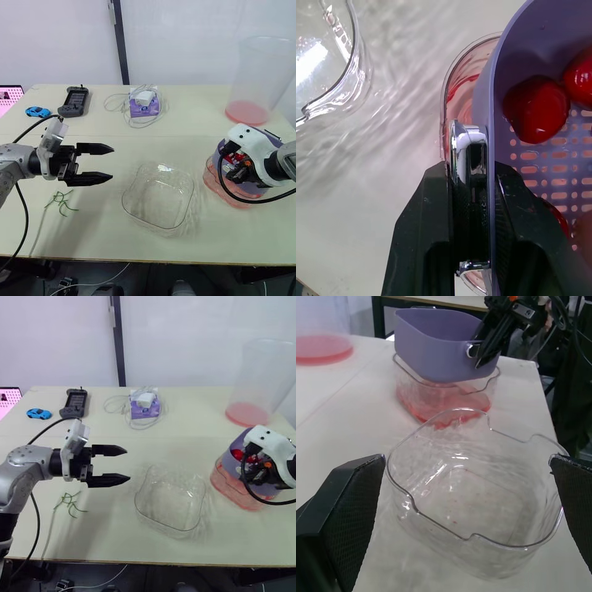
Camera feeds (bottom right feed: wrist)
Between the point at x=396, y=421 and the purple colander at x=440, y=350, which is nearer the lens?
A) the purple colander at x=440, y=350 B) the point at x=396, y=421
A
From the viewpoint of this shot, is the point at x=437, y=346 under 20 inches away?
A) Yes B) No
A
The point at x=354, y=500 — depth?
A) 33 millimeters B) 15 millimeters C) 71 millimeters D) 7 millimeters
C
